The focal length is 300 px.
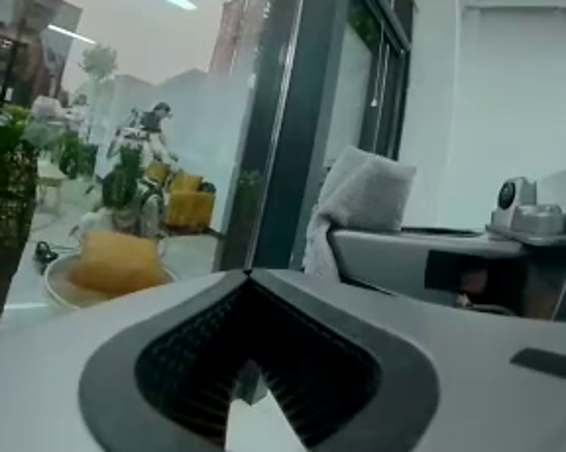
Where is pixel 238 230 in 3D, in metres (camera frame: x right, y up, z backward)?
(-0.125, -0.016, -0.858)

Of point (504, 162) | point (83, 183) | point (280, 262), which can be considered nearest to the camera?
point (83, 183)

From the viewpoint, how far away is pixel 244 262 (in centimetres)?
86.0

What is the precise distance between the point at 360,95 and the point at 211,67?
71.5cm

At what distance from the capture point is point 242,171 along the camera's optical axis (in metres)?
0.844

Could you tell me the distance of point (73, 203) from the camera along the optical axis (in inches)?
22.47

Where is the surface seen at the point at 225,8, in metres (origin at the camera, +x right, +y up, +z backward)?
(-0.162, 0.640, -0.711)

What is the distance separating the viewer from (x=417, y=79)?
56.41 inches

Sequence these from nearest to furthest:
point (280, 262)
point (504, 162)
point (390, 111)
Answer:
point (280, 262) → point (390, 111) → point (504, 162)

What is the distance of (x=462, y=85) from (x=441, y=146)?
115.4 cm

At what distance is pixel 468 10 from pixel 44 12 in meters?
2.919

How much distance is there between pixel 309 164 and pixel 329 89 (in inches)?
8.19

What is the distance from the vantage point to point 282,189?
799 mm

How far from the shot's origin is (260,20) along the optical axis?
80.3cm

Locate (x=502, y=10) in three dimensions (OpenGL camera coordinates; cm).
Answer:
(191.0, 158.7, -177.3)

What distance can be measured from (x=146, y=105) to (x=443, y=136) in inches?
56.69

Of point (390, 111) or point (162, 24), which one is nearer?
point (162, 24)

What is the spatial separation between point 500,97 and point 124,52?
2.630 m

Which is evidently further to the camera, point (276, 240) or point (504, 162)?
point (504, 162)

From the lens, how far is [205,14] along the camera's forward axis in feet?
2.226

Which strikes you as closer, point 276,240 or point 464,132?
point 276,240

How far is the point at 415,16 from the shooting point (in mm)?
1353

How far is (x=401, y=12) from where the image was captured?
120.8cm
